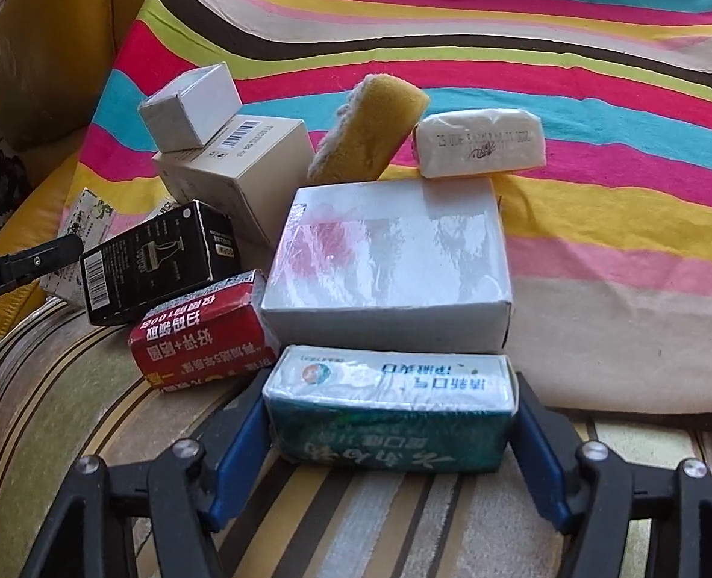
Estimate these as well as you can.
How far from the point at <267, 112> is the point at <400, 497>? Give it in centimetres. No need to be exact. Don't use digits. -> Thirty-two centimetres.
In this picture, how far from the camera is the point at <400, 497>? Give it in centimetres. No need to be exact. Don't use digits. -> Nine centimetres.
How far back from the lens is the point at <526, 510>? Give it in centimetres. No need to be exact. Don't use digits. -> Eight centimetres.
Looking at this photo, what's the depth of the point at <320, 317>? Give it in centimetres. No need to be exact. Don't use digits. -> Thirteen centimetres.
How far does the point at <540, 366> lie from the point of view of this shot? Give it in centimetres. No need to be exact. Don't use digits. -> Thirteen centimetres.
